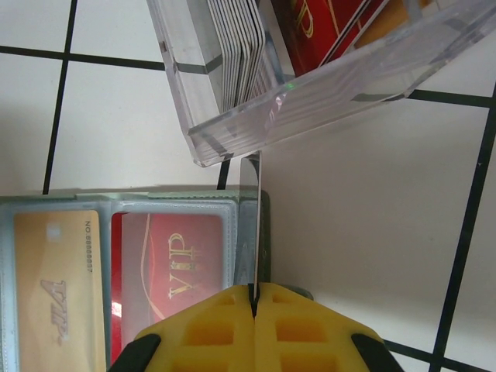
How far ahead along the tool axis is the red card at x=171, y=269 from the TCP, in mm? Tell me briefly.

Approx. 39 millimetres.

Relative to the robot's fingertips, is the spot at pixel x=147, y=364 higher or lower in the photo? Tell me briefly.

In the photo, the spot at pixel x=147, y=364 appears lower than the robot's fingertips.

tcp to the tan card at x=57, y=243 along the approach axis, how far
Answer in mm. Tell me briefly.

I'd say 58 millimetres.

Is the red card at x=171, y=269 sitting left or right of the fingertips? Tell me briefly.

It's left for the red card at x=171, y=269.

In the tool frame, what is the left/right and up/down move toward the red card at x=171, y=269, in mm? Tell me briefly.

Go 36 millimetres left and 21 millimetres down.

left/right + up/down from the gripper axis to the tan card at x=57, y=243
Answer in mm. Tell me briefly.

The gripper should go 99 millimetres left and 22 millimetres down.

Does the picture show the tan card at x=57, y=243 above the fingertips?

Yes.

